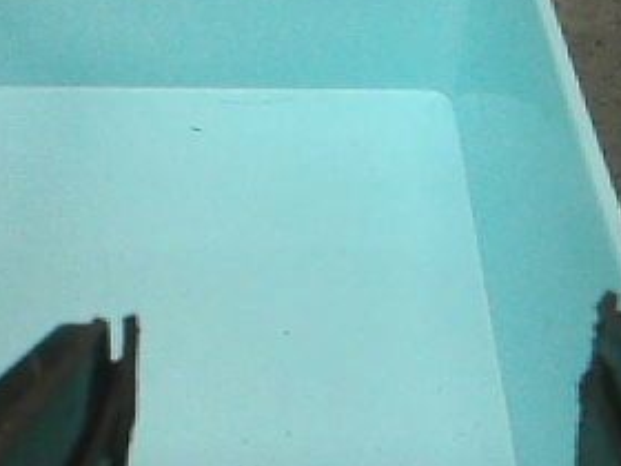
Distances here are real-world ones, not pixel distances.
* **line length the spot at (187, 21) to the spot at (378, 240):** 11.8 centimeters
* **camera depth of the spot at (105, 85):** 43.9 centimeters
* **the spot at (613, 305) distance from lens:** 22.9 centimeters
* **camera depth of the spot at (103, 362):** 11.1 centimeters
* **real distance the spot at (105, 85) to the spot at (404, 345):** 17.5 centimeters
